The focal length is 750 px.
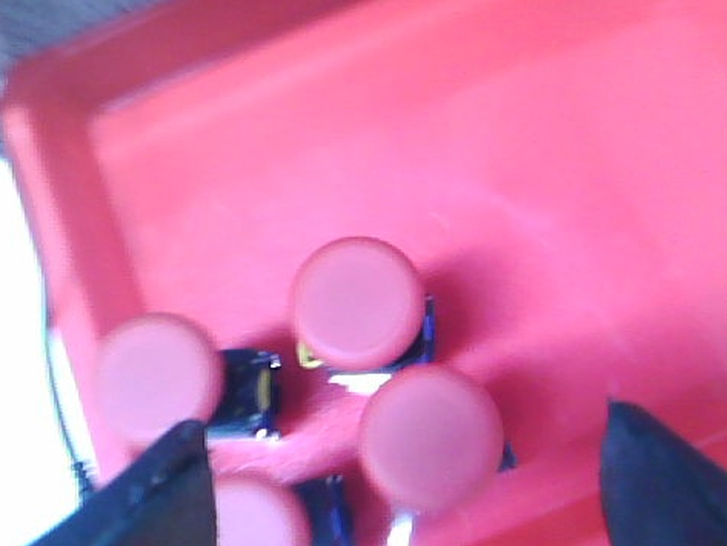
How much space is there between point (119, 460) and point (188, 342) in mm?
69

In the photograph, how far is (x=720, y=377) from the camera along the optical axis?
25.9 centimetres

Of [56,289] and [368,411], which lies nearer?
[368,411]

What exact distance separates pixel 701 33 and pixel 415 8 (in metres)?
0.114

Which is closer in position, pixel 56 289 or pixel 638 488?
pixel 638 488

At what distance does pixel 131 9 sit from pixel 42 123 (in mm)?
63

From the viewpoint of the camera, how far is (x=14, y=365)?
0.306 meters

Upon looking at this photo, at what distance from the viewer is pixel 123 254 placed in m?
0.305

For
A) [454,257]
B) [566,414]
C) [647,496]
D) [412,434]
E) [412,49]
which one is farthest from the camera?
[412,49]

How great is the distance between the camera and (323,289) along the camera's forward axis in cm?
20.9

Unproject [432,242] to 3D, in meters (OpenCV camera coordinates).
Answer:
(0.027, -0.012, 0.289)

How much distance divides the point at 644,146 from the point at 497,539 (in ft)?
0.504

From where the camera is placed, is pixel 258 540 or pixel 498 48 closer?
pixel 258 540

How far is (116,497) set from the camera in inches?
3.55

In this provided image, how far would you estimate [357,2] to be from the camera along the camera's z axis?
0.318 m

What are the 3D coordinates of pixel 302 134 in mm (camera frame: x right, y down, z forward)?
(-25, -56, 309)

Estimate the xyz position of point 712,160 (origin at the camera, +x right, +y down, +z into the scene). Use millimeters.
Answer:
(130, -42, 278)

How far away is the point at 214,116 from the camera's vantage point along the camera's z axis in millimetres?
316

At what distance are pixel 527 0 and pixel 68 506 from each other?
266mm

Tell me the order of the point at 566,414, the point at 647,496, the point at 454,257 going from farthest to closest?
the point at 454,257 > the point at 566,414 > the point at 647,496

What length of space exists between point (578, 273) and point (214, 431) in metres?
0.140

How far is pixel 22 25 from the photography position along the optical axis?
0.255 metres

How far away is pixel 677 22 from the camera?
0.295 metres
